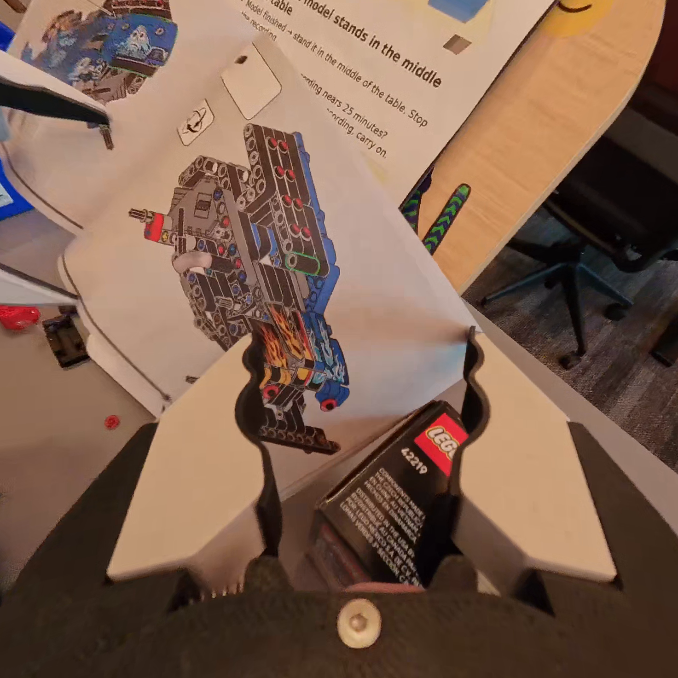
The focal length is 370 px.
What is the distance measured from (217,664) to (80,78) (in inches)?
9.63

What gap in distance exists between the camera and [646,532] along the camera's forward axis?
2.31 inches

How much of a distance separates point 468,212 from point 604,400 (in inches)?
57.30

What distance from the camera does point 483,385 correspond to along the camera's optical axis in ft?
0.322

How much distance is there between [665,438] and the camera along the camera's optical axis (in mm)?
1181

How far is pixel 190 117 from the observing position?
15.4 centimetres

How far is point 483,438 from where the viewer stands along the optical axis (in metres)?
0.081

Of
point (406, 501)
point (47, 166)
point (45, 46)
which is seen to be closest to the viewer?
point (406, 501)

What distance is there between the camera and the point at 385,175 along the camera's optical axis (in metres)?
0.154

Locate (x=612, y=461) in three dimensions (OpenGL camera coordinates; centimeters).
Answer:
(5.9, -2.6, -7.3)

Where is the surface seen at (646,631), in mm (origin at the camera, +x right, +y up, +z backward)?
(44, -41, -46)

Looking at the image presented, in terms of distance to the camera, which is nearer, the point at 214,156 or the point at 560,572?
the point at 560,572

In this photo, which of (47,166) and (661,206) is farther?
(661,206)

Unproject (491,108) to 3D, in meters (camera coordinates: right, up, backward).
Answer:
(0.057, 0.084, -0.140)

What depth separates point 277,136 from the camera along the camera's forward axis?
0.458ft

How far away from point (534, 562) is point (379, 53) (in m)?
0.184

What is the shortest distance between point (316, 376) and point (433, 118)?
11.0 cm

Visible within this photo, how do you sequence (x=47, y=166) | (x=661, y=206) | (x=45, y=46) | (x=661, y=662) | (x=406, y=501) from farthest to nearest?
(x=661, y=206), (x=45, y=46), (x=47, y=166), (x=406, y=501), (x=661, y=662)

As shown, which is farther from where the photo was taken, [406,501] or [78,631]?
[406,501]

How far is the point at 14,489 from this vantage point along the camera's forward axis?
0.978ft

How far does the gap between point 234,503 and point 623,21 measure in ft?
0.606

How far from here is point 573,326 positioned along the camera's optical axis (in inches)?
51.28

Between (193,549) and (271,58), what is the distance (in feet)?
0.519
